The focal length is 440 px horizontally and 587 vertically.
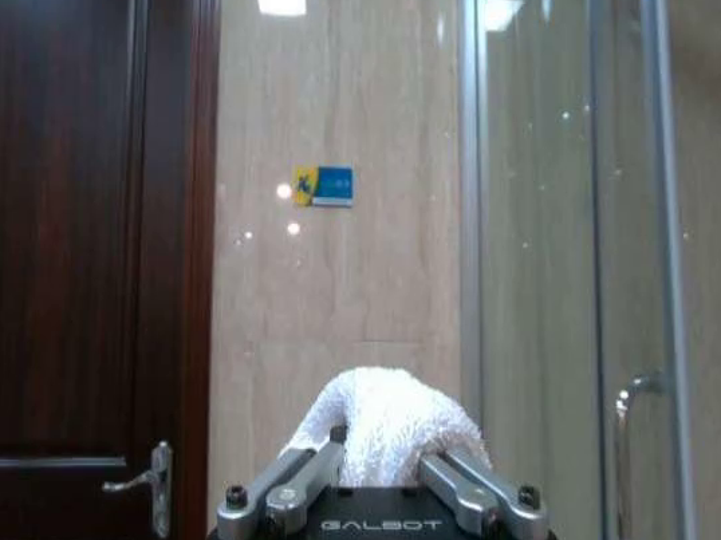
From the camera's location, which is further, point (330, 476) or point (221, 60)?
point (221, 60)

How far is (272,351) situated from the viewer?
2.856 ft

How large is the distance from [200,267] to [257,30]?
0.40 metres

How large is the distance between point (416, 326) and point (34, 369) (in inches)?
32.45

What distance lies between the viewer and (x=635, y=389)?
1.619 feet

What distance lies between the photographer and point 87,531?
2.895 ft

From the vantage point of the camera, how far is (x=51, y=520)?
875mm

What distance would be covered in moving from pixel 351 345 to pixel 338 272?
11.5 cm

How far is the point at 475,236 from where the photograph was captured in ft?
3.01

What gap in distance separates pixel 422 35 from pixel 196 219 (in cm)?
57.1

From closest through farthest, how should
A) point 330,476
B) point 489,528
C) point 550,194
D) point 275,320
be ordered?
point 489,528 < point 330,476 < point 550,194 < point 275,320

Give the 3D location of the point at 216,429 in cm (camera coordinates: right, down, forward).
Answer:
(-28.6, 23.6, 84.1)

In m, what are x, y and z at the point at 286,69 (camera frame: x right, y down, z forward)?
(-0.159, -0.320, 0.931)

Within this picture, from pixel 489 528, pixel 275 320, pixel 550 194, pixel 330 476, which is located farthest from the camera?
pixel 275 320

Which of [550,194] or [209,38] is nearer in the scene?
[550,194]

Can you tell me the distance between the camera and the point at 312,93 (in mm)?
934

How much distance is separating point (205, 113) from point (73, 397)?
54.3 cm

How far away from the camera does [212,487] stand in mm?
830

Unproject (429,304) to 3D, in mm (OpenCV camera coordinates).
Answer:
(144, 55, 919)

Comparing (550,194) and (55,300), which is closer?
(550,194)

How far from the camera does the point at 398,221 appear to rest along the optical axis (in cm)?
93.1

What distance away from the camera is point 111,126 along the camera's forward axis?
0.96m

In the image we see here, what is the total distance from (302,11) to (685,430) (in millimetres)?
865
